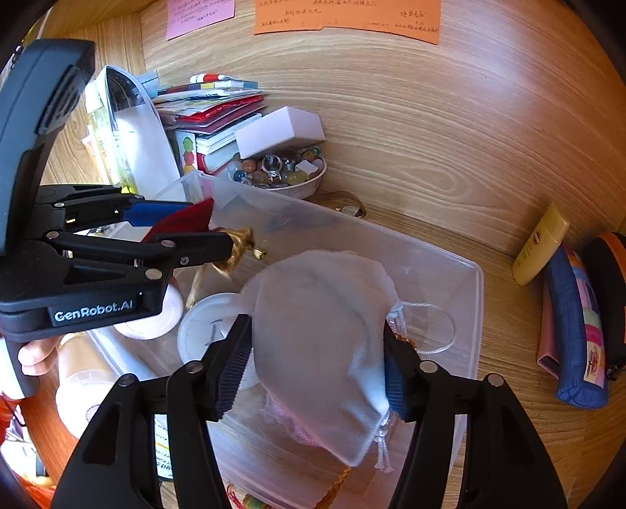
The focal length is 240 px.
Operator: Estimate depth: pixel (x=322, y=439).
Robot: ~0.076 metres
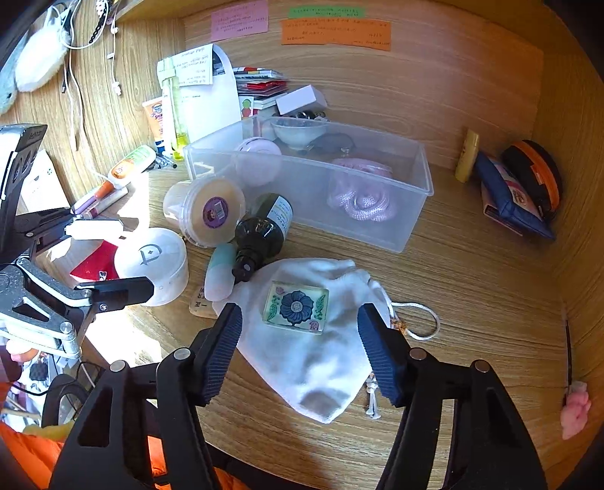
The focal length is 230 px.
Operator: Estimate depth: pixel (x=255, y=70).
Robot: ~0.356 metres
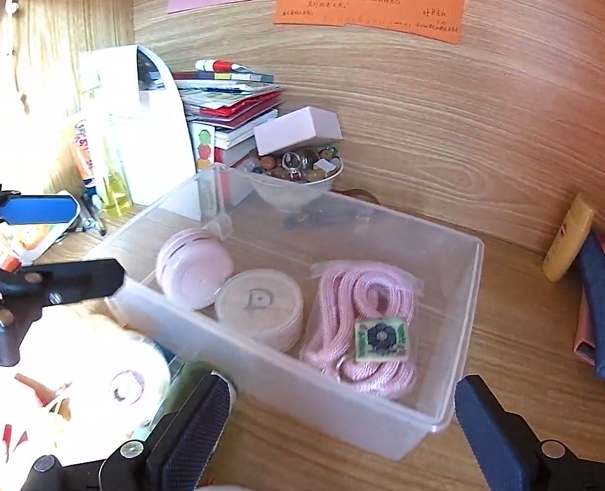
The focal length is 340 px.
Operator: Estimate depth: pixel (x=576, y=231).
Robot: ~0.256 metres
